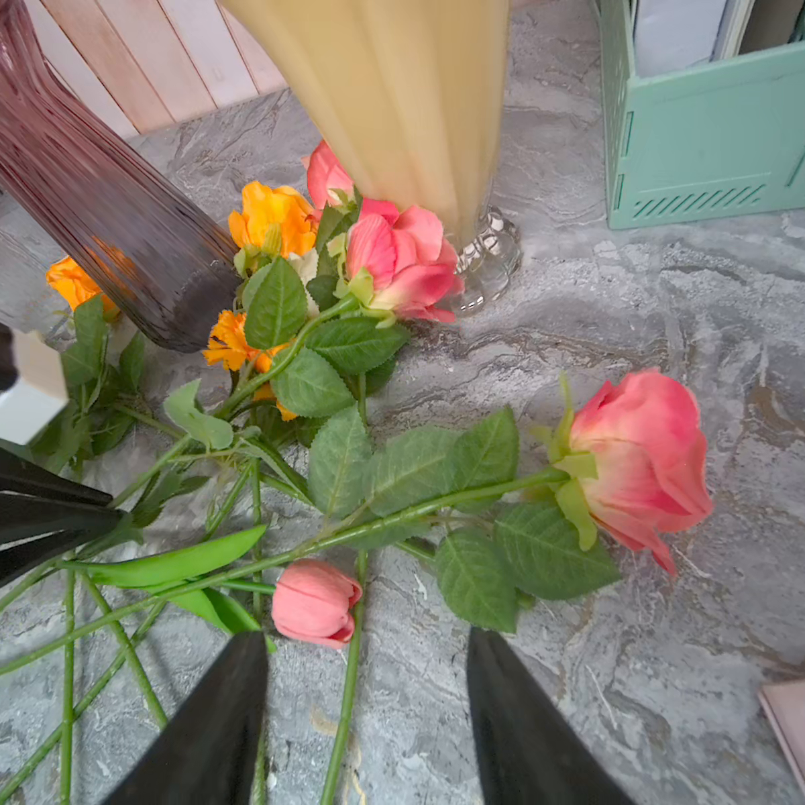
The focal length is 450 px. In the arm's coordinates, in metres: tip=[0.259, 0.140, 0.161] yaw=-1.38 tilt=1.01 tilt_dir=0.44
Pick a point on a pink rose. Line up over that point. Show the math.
Pink rose: at (637, 453)
Spot straight below the gripper: (486, 657)
Error right in the picture ≈ 0.075 m
Error up in the picture ≈ 0.065 m
Picture right, in the arm's axes = (cos(yaw), sin(yaw)) = (cos(-1.38), sin(-1.38)) = (0.190, -0.982)
Picture up, in the arm's axes = (-sin(yaw), cos(yaw)) = (0.982, 0.190)
Move = error right × picture right + error up × picture up = 0.075 × (0.190, -0.982) + 0.065 × (0.982, 0.190) = (0.078, -0.061) m
Target = tip + move = (0.259, 0.140) + (0.078, -0.061) = (0.337, 0.079) m
Distance to move = √(0.078² + (-0.061)²) = 0.099 m
Already lined up (within 0.02 m)? 0.099 ≥ 0.02, so no
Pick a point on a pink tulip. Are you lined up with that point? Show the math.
Pink tulip: at (315, 602)
Spot straight below the gripper: (486, 657)
Error right in the picture ≈ -0.079 m
Error up in the picture ≈ 0.023 m
Picture right, in the arm's axes = (cos(yaw), sin(yaw)) = (cos(-1.38), sin(-1.38)) = (0.190, -0.982)
Picture up, in the arm's axes = (-sin(yaw), cos(yaw)) = (0.982, 0.190)
Move = error right × picture right + error up × picture up = -0.079 × (0.190, -0.982) + 0.023 × (0.982, 0.190) = (0.008, 0.082) m
Target = tip + move = (0.259, 0.140) + (0.008, 0.082) = (0.267, 0.222) m
Distance to move = √(0.008² + 0.082²) = 0.082 m
Lined up (within 0.02 m)? 0.082 ≥ 0.02, so no
